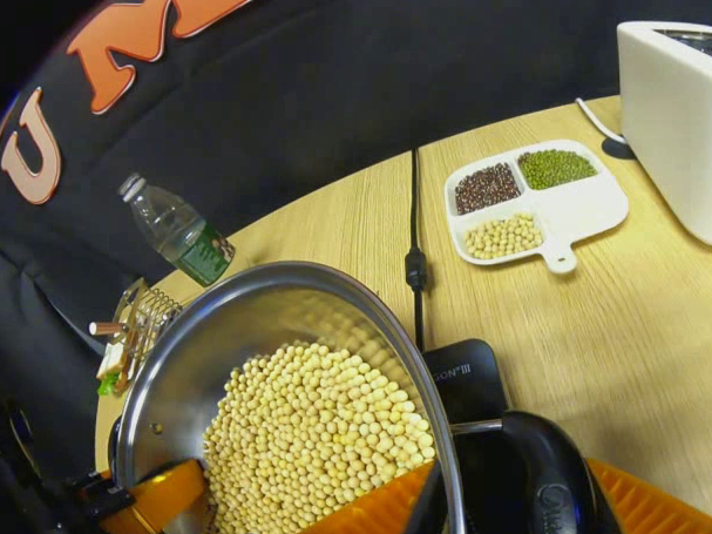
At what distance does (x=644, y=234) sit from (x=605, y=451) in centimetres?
18.5

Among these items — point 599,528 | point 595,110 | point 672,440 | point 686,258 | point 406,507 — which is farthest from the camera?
point 595,110

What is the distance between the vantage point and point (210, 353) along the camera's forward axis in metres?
0.24

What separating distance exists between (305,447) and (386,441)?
0.05 m

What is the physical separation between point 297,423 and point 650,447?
195 millimetres

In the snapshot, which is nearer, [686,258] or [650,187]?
[686,258]

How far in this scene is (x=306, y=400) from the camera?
0.19m

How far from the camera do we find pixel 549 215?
0.26 metres

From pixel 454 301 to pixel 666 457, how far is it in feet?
0.64

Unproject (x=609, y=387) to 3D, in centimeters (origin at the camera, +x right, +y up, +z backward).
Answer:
(14.1, -7.9, -16.7)

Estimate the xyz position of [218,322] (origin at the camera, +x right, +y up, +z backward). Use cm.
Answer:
(-9.2, -3.6, -23.2)

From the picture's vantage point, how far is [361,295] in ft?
0.51

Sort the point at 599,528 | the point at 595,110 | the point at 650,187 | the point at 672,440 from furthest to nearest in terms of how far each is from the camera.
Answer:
1. the point at 595,110
2. the point at 650,187
3. the point at 672,440
4. the point at 599,528

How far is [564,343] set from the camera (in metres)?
0.20

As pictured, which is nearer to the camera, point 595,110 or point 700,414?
point 700,414

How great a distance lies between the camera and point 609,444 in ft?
0.48

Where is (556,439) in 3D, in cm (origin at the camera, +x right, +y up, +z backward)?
(5.8, -6.1, -9.2)

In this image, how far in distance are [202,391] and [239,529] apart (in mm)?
107

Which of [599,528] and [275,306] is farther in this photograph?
[275,306]

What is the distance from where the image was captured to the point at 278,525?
0.15m

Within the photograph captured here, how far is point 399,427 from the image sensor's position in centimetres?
15.1

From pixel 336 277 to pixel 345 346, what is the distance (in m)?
0.05

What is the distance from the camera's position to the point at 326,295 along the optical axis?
18.6 cm
